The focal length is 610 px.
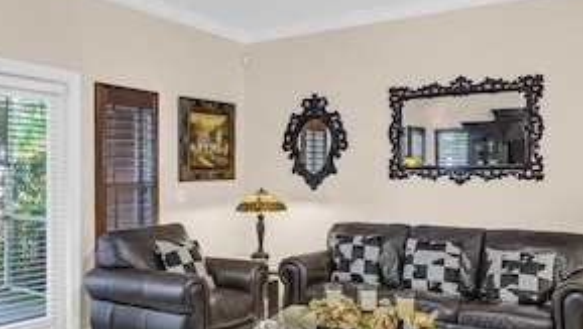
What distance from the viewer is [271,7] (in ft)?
18.5

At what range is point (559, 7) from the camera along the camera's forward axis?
5.15 m

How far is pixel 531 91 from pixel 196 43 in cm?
299

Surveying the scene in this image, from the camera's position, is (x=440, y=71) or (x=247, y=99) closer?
(x=440, y=71)

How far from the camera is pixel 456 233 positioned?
509 centimetres

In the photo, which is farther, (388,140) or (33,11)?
(388,140)

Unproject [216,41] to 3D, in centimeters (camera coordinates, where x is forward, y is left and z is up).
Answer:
(620, 78, 126)

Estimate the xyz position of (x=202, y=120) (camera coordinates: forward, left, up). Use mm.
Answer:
(5935, 892, 438)

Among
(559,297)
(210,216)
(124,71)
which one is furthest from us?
(210,216)

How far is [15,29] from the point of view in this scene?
4108mm

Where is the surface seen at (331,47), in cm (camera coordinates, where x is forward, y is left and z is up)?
(610, -37, 115)

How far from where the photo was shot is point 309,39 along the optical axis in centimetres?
623

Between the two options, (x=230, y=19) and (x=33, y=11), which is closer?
(x=33, y=11)

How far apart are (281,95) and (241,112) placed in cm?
49

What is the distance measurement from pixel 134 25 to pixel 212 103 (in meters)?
1.22

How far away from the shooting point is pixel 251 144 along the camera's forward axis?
6.54m

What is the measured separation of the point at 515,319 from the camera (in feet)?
13.7

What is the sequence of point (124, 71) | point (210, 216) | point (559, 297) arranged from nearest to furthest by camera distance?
point (559, 297) < point (124, 71) < point (210, 216)

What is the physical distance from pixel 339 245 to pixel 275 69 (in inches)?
83.7

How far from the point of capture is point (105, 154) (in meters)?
4.82

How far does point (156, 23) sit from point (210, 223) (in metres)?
2.01

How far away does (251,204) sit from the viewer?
5.32 metres

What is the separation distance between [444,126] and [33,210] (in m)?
3.54
